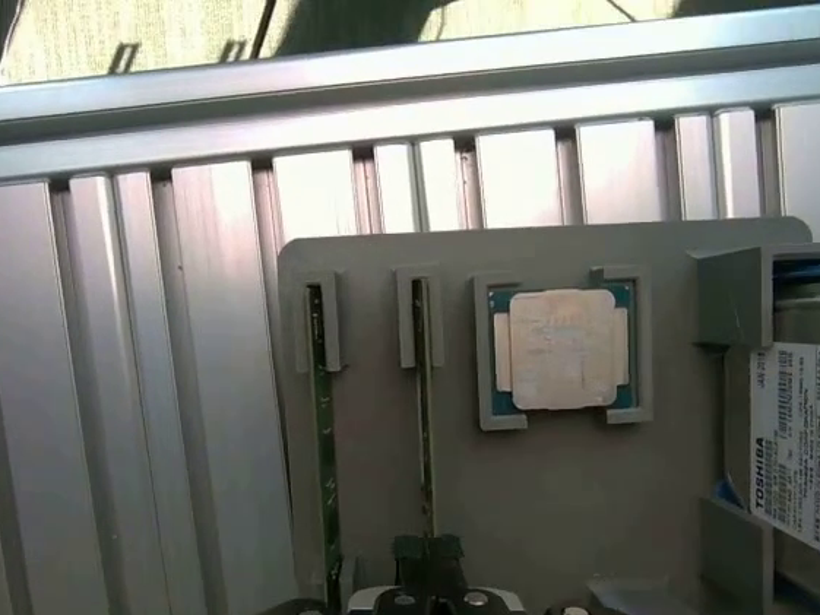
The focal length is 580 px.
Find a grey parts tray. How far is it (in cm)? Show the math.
Pixel: (564, 497)
Opposite edges: (287, 429), (721, 411)
Span in the image = sqrt((721 - 287)**2 + (429 - 411)**2) = 434 px
Real span ~ 17.0 cm
Distance from the camera = focal length * real span / span in the image = 580 * 17.0 / 434 = 22.7 cm
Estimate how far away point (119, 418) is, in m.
0.229
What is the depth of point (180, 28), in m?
1.031
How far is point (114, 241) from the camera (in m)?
0.225
